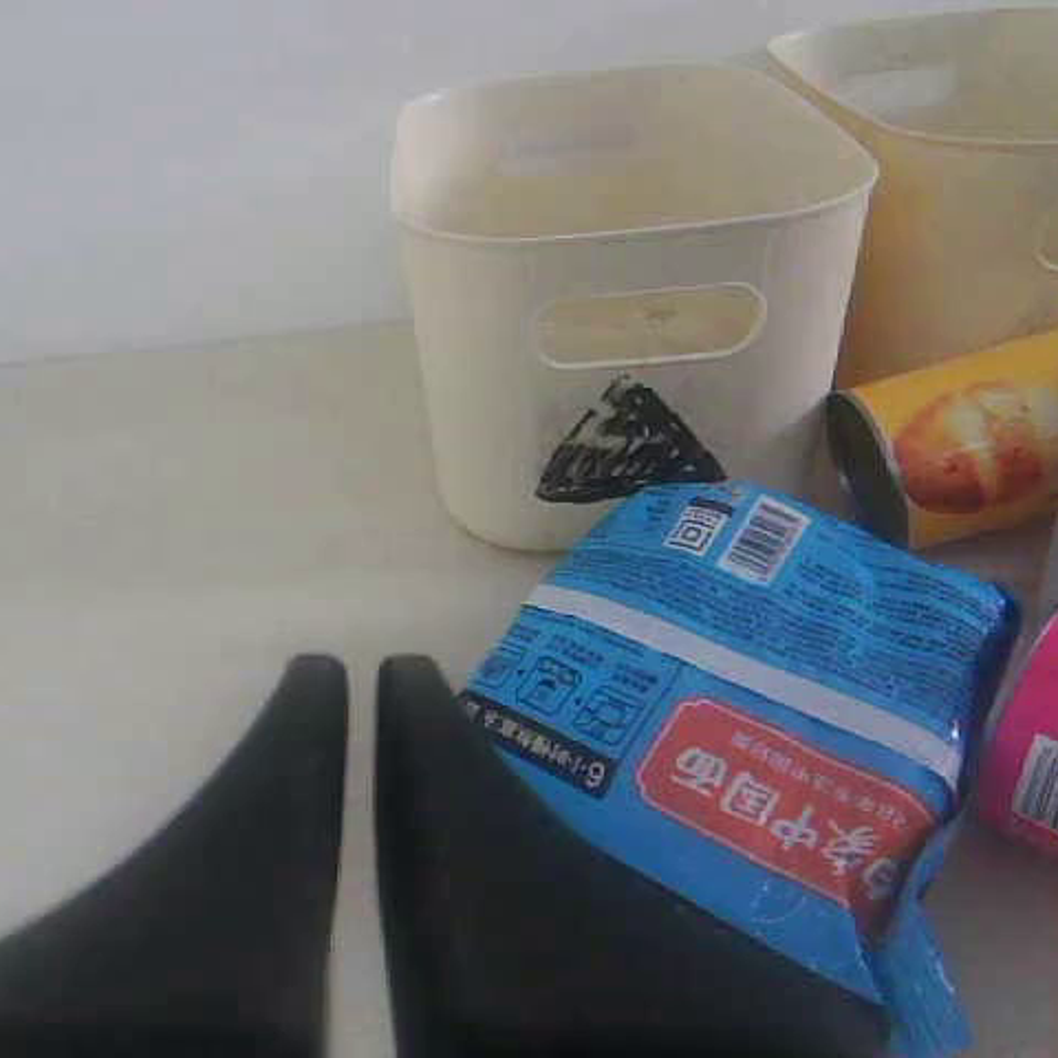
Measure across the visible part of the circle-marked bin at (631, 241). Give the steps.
True size ≈ 15.4 cm
Opposite edges: (418, 333), (853, 260)
Size in pixels = √((853 − 418)² + (333 − 260)²) = 441 px
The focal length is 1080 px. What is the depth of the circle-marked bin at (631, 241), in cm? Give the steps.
Depth = focal length × true size / size in pixels = 1080 × 15.4 / 441 = 37.7 cm
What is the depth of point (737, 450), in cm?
41.1
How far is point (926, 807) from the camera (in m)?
0.257
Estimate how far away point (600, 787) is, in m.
0.273
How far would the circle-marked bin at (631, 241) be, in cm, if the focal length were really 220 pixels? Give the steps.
Depth = focal length × true size / size in pixels = 220 × 15.4 / 441 = 7.7 cm
